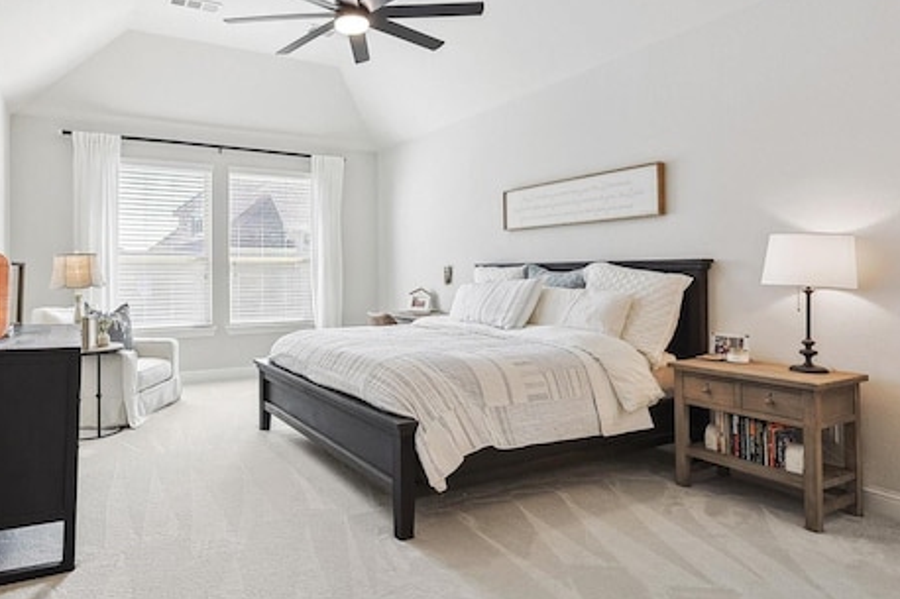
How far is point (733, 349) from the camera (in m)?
3.336
